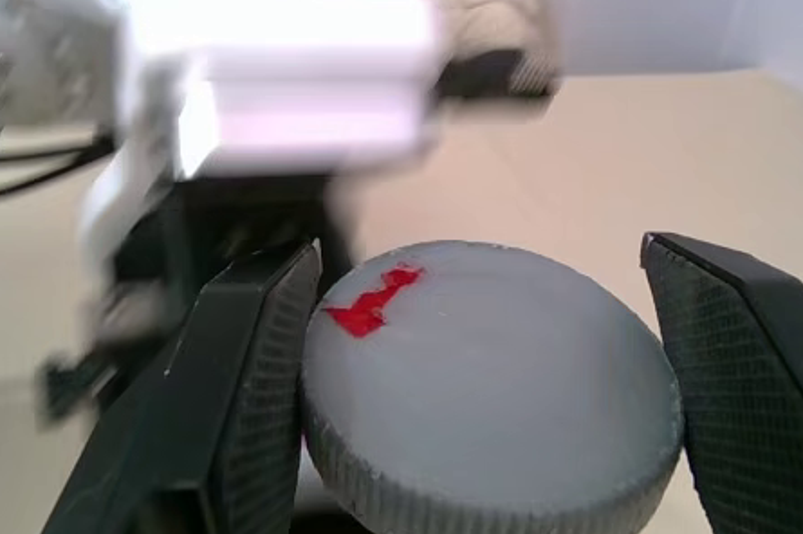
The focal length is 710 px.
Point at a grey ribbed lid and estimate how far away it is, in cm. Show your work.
Pixel: (493, 417)
Edge pixels: (303, 391), (680, 425)
Span in the image = sqrt((680 - 303)^2 + (425 - 391)^2) = 379 px
Physical span: about 4.5 cm
Distance = focal length * physical span / span in the image = 710 * 4.5 / 379 = 8.4 cm
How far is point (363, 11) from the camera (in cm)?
11.5
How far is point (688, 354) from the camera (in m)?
0.090
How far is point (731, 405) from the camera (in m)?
0.076
